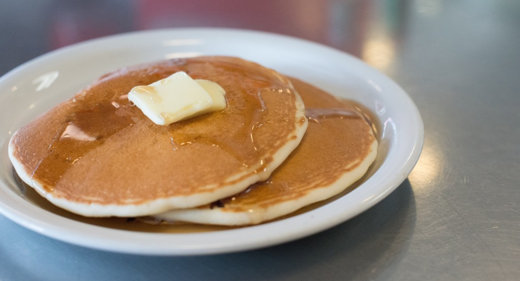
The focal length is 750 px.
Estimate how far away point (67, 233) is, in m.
0.297
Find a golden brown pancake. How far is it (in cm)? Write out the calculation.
Location: (153, 154)
Edges: (15, 169), (302, 114)
Span in pixels = √((302 − 15)² + (169 − 114)²) = 292 px
Physical span ≈ 13.4 cm
Distance = focal length × physical span ÷ span in pixels = 750 × 13.4 ÷ 292 = 34.4 cm
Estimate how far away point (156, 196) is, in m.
0.314
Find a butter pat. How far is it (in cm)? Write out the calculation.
Location: (177, 98)
Edges: (130, 100), (224, 95)
Span in pixels = √((224 − 130)² + (100 − 95)²) = 94 px
Physical span ≈ 4.5 cm
Distance = focal length × physical span ÷ span in pixels = 750 × 4.5 ÷ 94 = 35.9 cm
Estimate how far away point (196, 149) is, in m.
0.335
